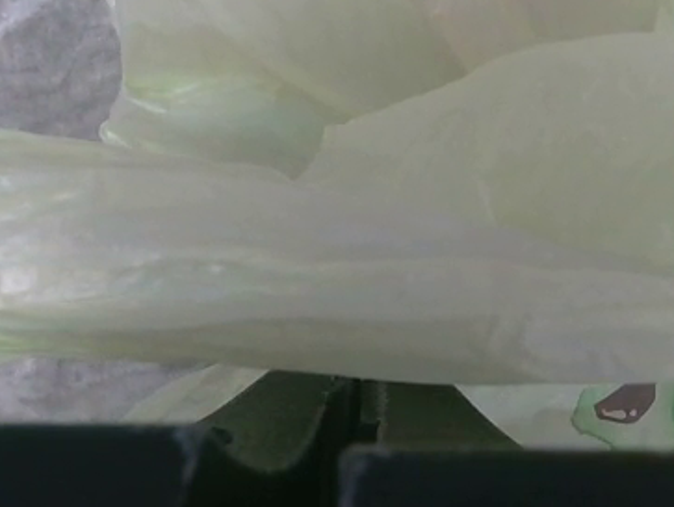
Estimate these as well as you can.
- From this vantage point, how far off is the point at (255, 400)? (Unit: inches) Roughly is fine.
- 4 in
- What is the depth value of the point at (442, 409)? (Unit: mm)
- 87 mm
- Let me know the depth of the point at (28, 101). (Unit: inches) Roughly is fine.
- 8 in
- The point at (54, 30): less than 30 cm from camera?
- yes
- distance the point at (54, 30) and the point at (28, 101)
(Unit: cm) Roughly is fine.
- 2 cm
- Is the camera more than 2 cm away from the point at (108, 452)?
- yes
